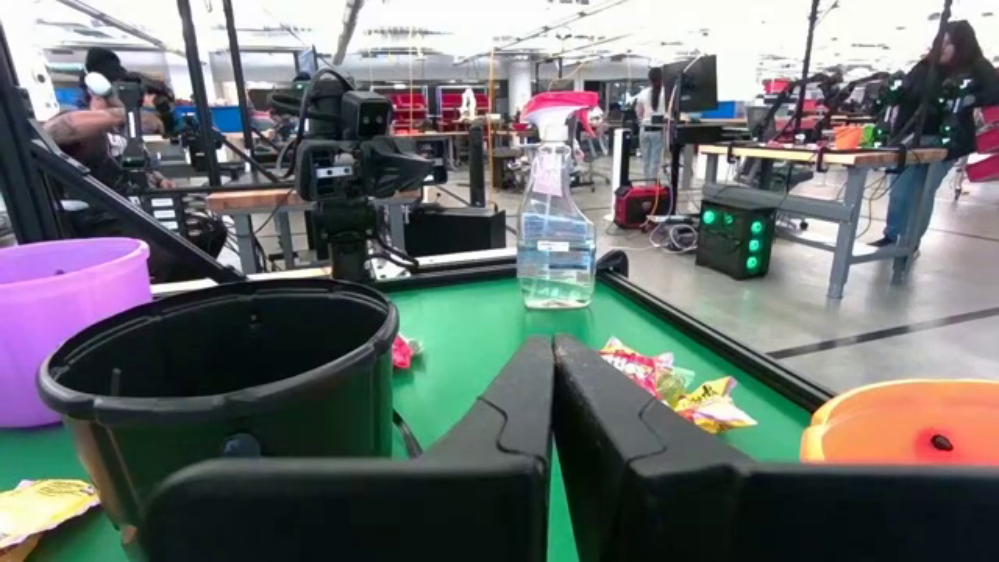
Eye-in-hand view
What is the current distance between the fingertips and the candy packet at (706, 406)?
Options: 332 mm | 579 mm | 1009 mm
332 mm
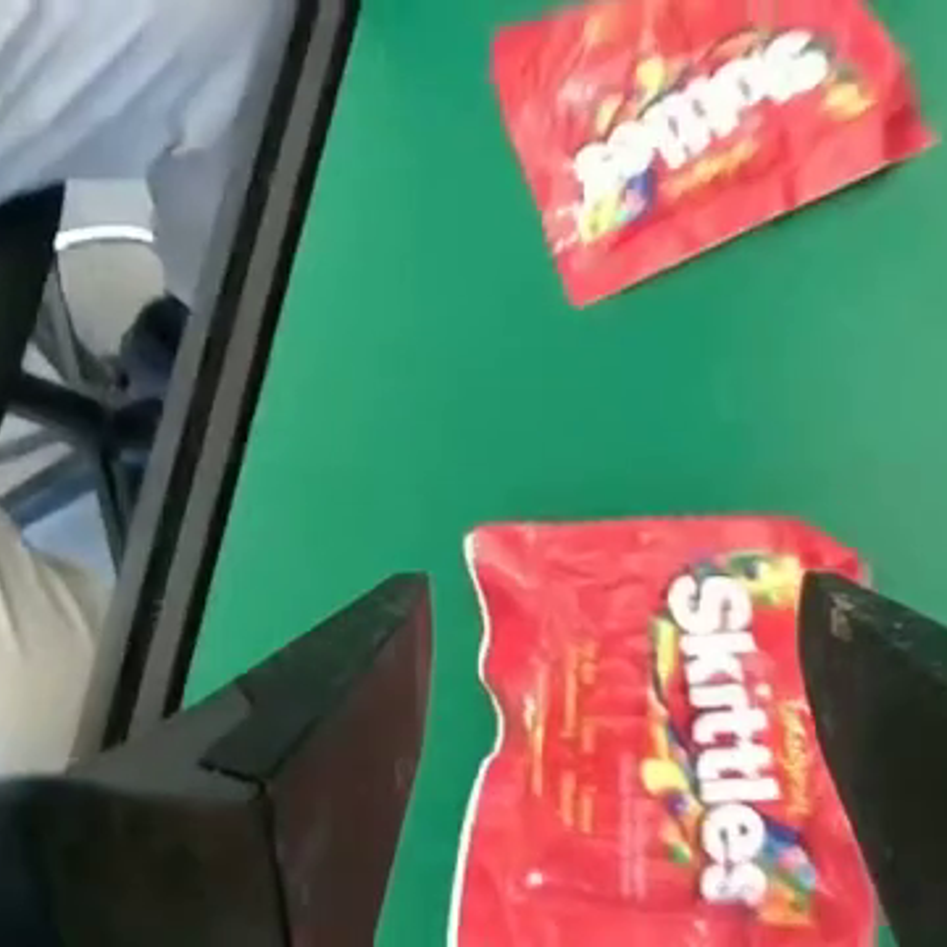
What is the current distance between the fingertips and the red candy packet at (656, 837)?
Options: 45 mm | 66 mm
66 mm
